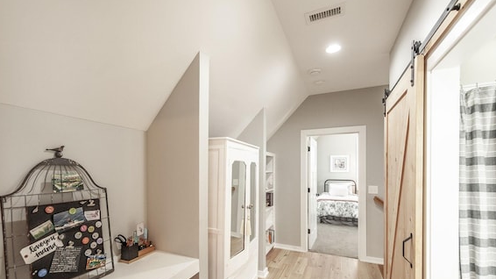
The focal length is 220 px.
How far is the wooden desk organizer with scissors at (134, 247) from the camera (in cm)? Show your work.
Edge pixels: (119, 256), (155, 245)
Real size across the line of sight ~ 26.6 cm
Size in the image = sqrt((155 - 119)**2 + (256 - 245)**2) = 38 px
Distance = focal length * real size / size in the image = 220 * 26.6 / 38 = 154.0 cm
